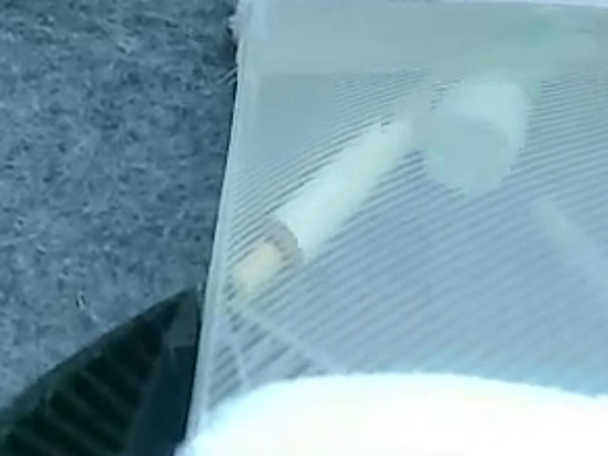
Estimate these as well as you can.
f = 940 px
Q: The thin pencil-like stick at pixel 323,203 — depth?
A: About 25.6 cm
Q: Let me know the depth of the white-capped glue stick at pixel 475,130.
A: About 25.8 cm
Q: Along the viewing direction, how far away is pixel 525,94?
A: About 26.2 cm
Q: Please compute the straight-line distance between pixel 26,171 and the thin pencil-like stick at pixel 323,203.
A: About 9.0 cm
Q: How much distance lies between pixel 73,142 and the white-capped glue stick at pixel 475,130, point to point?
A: About 11.6 cm
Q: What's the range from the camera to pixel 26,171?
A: About 27.3 cm
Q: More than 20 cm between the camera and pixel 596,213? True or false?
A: True
